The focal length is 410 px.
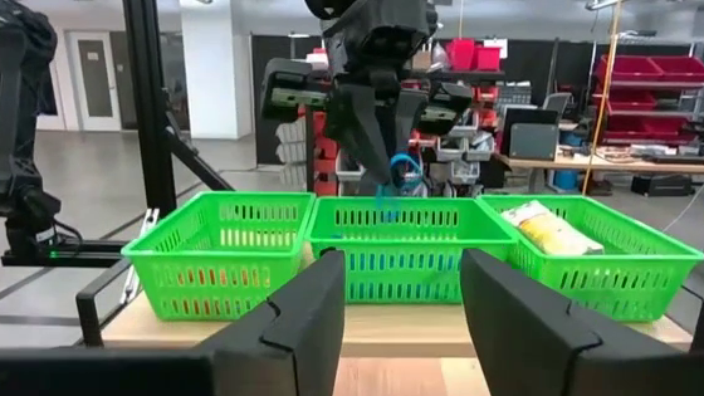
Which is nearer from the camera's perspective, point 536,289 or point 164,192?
point 536,289

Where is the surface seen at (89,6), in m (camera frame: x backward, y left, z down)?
(-4.408, 2.844, -2.075)

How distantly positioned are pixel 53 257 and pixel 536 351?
2.706 feet

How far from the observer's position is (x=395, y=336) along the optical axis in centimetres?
26.9

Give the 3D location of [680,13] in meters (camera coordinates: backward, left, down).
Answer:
(-4.128, -3.478, -1.956)

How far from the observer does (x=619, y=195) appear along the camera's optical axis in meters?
3.90

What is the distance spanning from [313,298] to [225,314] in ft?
0.75

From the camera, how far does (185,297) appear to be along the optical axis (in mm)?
273

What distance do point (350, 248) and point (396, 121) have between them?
116 mm

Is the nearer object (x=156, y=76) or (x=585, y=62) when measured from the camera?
(x=156, y=76)

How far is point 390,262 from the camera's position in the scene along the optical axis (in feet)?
0.94

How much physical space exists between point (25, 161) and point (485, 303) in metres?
0.81

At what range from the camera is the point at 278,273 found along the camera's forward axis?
0.873ft

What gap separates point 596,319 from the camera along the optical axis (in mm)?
65

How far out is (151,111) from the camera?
609mm

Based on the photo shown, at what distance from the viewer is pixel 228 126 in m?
4.88

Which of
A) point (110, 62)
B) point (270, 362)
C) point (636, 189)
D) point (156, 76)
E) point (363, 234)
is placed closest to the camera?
point (270, 362)

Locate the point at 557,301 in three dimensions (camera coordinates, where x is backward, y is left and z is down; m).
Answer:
(-0.072, -0.037, 0.019)

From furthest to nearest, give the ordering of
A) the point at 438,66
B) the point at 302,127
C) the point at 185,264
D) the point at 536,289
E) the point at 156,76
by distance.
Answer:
the point at 302,127, the point at 438,66, the point at 156,76, the point at 185,264, the point at 536,289

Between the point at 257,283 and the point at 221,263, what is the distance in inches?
1.05

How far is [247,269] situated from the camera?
0.26 meters

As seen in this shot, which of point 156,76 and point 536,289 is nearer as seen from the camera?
point 536,289

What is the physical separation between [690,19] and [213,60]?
17.120 ft
